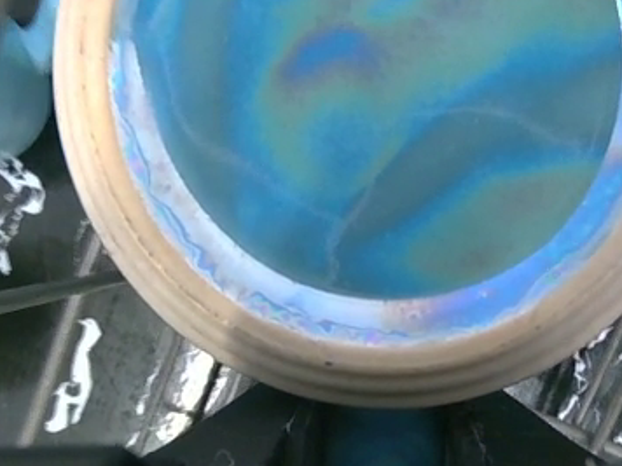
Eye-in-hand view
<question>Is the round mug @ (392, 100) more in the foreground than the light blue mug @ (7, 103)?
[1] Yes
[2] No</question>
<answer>[1]</answer>
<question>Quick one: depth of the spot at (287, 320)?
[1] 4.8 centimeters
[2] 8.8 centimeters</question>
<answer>[2]</answer>
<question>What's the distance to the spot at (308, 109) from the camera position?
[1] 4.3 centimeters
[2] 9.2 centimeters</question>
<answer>[2]</answer>
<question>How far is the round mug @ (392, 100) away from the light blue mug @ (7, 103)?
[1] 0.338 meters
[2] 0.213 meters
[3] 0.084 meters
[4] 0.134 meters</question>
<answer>[2]</answer>
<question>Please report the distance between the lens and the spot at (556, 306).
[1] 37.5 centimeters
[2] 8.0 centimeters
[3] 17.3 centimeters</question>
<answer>[2]</answer>
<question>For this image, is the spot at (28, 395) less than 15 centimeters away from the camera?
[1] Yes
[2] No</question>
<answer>[2]</answer>
